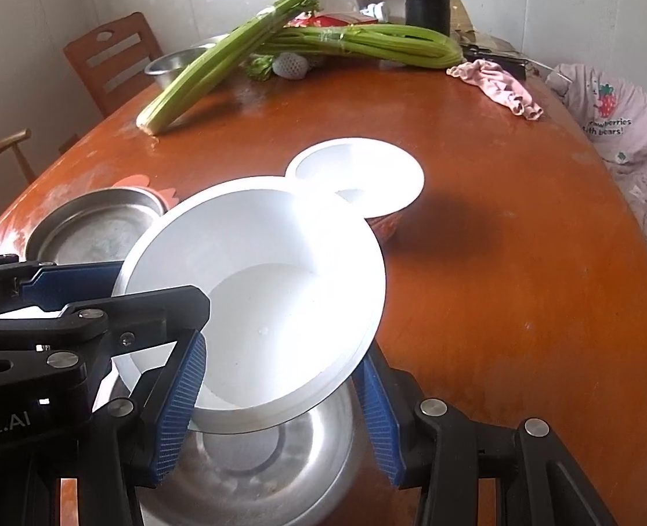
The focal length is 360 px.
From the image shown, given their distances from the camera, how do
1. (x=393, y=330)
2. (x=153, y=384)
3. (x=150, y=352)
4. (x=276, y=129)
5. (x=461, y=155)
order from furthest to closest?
(x=276, y=129) > (x=461, y=155) > (x=393, y=330) > (x=150, y=352) > (x=153, y=384)

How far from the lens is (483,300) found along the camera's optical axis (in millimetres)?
255

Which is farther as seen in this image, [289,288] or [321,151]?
[321,151]

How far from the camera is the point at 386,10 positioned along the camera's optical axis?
0.759 meters

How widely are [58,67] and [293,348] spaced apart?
1475mm

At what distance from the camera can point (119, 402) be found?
0.072 m

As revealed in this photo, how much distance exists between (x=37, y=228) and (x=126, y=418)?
0.302 metres

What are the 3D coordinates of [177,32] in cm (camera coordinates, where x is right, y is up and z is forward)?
(-54.1, 89.1, 108.7)

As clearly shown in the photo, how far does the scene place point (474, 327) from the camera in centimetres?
24.0

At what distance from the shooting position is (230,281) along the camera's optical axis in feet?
0.556

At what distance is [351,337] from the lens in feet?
0.359

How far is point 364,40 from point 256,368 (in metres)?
0.595

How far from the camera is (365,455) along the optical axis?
185 millimetres

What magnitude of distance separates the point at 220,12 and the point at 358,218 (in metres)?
1.300

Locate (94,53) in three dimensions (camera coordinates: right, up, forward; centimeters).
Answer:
(-75.7, 71.0, 87.3)

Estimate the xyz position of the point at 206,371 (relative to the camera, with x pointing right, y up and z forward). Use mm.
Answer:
(-49, -47, 143)

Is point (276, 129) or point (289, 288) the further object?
point (276, 129)

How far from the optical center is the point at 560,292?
0.253 meters

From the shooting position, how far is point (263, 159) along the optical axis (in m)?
0.395

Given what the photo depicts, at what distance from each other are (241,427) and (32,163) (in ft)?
4.519

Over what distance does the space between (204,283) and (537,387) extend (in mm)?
222

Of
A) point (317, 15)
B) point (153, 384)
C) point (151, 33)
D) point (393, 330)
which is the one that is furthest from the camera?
point (151, 33)
